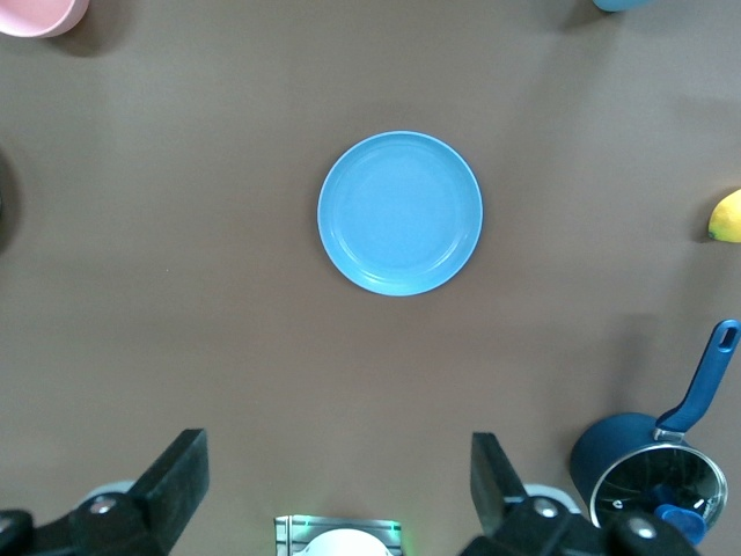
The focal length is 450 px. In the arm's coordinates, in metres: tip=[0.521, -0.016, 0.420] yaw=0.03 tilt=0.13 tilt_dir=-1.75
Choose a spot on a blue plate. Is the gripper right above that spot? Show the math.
Blue plate: pixel (400, 211)
Spot straight below the gripper: (370, 247)
Error right in the image: about 0.036 m
Error up in the image: about 0.045 m
Image right, in the arm's axes = (cos(yaw), sin(yaw)) = (cos(0.03), sin(0.03)) = (1.000, 0.030)
Image up, in the arm's axes = (-sin(yaw), cos(yaw)) = (-0.030, 1.000)
Move = error right * image right + error up * image up = 0.036 * (1.000, 0.030) + 0.045 * (-0.030, 1.000) = (0.035, 0.046) m
Target = tip + move = (0.521, -0.016) + (0.035, 0.046) = (0.556, 0.030) m
Distance to move = sqrt(0.035^2 + 0.046^2) = 0.058 m
Lined up (within 0.02 m)? 0.058 >= 0.02, so no
